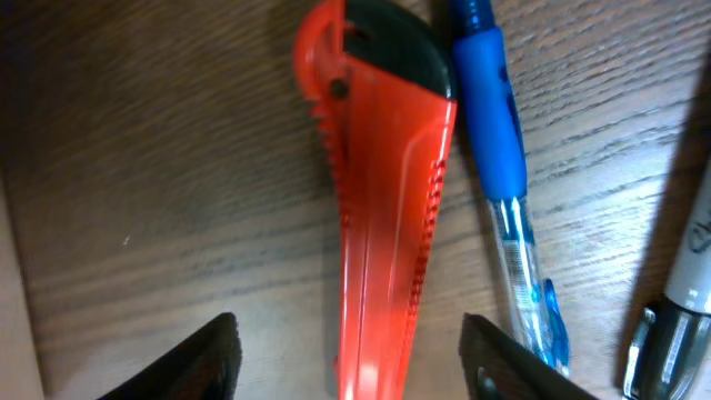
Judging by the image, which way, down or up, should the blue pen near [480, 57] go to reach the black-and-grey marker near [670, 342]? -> down
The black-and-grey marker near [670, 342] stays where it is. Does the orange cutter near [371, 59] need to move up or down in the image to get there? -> down
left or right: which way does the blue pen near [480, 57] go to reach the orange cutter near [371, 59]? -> left
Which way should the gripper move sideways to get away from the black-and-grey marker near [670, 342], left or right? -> left
